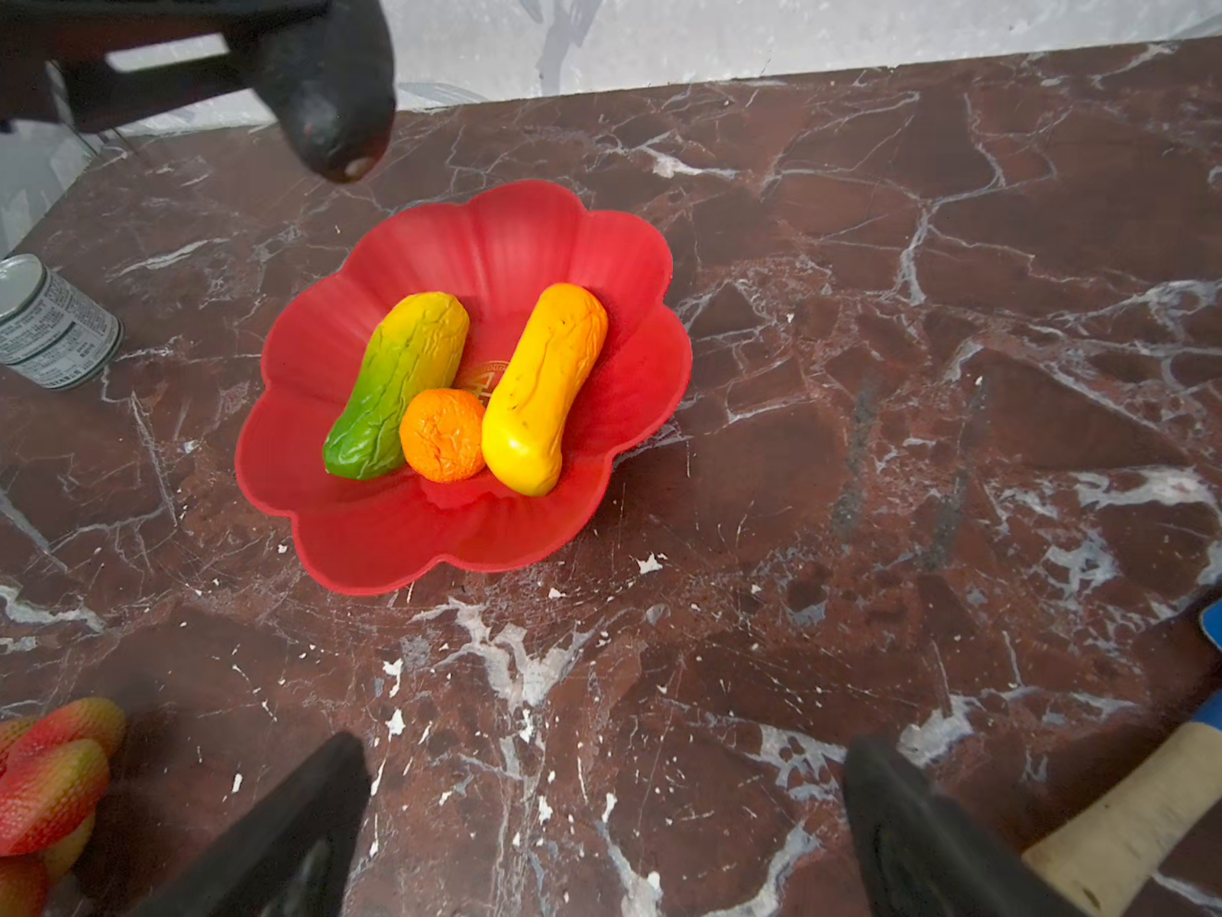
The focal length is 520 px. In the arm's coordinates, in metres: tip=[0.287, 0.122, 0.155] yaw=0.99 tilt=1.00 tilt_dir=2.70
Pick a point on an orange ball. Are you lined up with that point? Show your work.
Orange ball: pixel (442, 418)
Going straight down, the gripper lands at: (664, 768)
Gap right in the image ~ -0.099 m
Gap up in the image ~ 0.148 m
Image right, in the arm's axes = (cos(yaw), sin(yaw)) = (cos(0.99), sin(0.99)) = (0.549, 0.836)
Image up, in the arm's axes = (-sin(yaw), cos(yaw)) = (-0.836, 0.549)
Move = gap right * image right + gap up * image up = -0.099 * (0.549, 0.836) + 0.148 * (-0.836, 0.549) = (-0.178, -0.002) m
Target = tip + move = (0.287, 0.122) + (-0.178, -0.002) = (0.109, 0.120) m
Length of the move = sqrt((-0.178)**2 + (-0.002)**2) = 0.178 m
Lined up (within 0.02 m)? 0.178 >= 0.02, so no
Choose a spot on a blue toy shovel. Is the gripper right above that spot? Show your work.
Blue toy shovel: pixel (1155, 797)
Going straight down, the gripper lands at: (664, 768)
Gap right in the image ~ 0.164 m
Gap up in the image ~ -0.010 m
Image right, in the arm's axes = (cos(yaw), sin(yaw)) = (cos(0.99), sin(0.99)) = (0.549, 0.836)
Image up, in the arm's axes = (-sin(yaw), cos(yaw)) = (-0.836, 0.549)
Move = gap right * image right + gap up * image up = 0.164 * (0.549, 0.836) + (-0.010) * (-0.836, 0.549) = (0.098, 0.132) m
Target = tip + move = (0.287, 0.122) + (0.098, 0.132) = (0.385, 0.254) m
Length of the move = sqrt(0.098**2 + 0.132**2) = 0.164 m
Lined up (within 0.02 m)? 0.164 >= 0.02, so no
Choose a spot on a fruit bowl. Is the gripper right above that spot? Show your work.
Fruit bowl: pixel (493, 250)
Going straight down, the gripper lands at: (664, 768)
Gap right in the image ~ -0.093 m
Gap up in the image ~ 0.287 m
Image right, in the arm's axes = (cos(yaw), sin(yaw)) = (cos(0.99), sin(0.99)) = (0.549, 0.836)
Image up, in the arm's axes = (-sin(yaw), cos(yaw)) = (-0.836, 0.549)
Move = gap right * image right + gap up * image up = -0.093 * (0.549, 0.836) + 0.287 * (-0.836, 0.549) = (-0.291, 0.080) m
Target = tip + move = (0.287, 0.122) + (-0.291, 0.080) = (-0.004, 0.202) m
Length of the move = sqrt((-0.291)**2 + 0.080**2) = 0.302 m
Lined up (within 0.02 m)? 0.302 >= 0.02, so no
